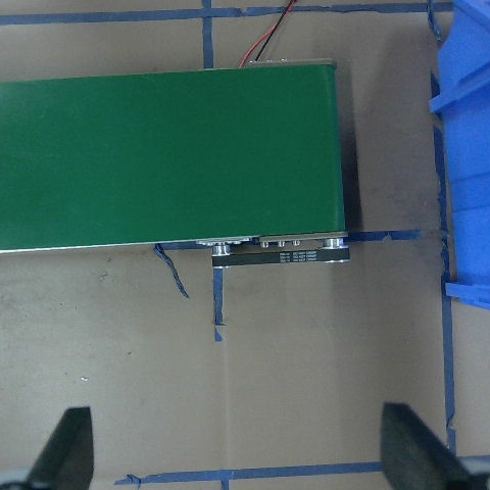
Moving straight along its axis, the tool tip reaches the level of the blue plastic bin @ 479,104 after 28 cm.
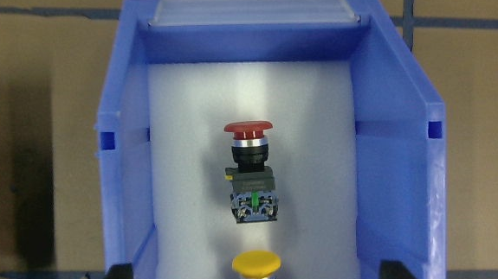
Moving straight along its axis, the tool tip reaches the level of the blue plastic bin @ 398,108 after 12 cm.
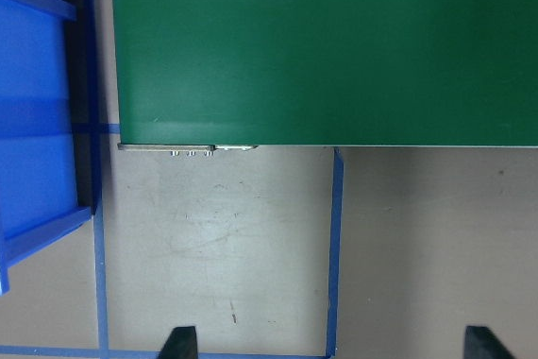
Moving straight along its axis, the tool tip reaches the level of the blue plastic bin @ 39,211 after 21 cm.
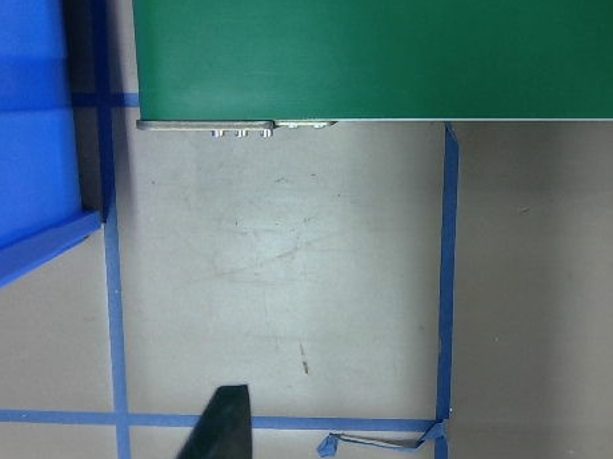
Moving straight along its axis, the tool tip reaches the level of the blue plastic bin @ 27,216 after 21 cm.
